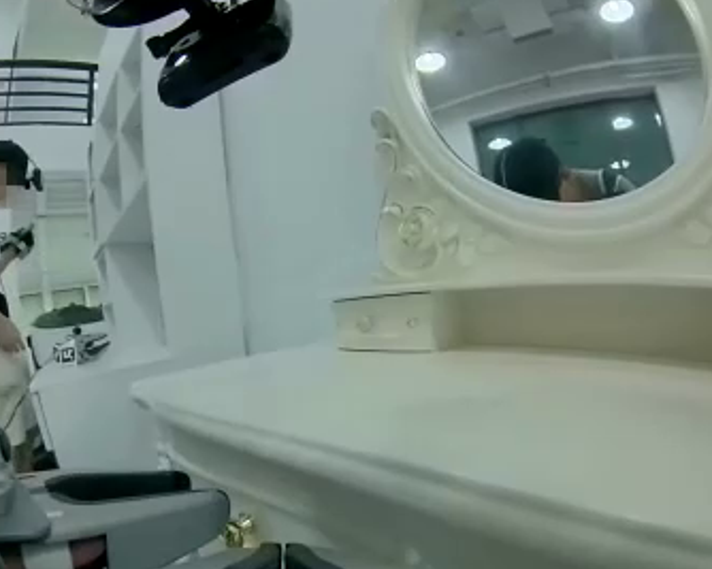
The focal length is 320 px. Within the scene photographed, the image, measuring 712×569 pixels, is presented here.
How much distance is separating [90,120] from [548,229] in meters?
3.55

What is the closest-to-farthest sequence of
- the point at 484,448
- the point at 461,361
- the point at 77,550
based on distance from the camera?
the point at 77,550, the point at 484,448, the point at 461,361

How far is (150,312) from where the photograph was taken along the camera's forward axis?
1300mm

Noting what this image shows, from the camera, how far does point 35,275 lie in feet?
9.03

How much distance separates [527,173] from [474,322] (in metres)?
0.24

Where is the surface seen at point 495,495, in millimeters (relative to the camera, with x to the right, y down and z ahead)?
(54, 70, 98)

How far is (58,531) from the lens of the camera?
0.06 m

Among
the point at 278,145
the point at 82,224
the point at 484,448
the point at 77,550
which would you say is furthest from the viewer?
the point at 82,224

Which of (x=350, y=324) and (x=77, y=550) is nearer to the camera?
(x=77, y=550)

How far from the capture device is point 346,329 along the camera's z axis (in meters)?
0.50

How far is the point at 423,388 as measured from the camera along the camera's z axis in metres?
0.26

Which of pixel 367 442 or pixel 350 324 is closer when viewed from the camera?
pixel 367 442

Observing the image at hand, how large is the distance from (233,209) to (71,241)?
364.2 centimetres

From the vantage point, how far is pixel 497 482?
10.3 cm

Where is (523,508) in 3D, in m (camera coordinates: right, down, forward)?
(0.061, 0.070, 0.090)

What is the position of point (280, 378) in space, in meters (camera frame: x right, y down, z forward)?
(-0.082, 0.101, 0.340)

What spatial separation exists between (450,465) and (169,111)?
1.09 meters

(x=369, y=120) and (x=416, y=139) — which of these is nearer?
(x=416, y=139)

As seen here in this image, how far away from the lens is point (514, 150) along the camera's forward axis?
0.49m

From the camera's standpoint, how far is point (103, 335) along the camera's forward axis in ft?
3.10

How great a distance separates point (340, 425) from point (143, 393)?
293 millimetres

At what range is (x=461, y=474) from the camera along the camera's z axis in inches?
4.38

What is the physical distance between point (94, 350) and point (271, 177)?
2.797ft
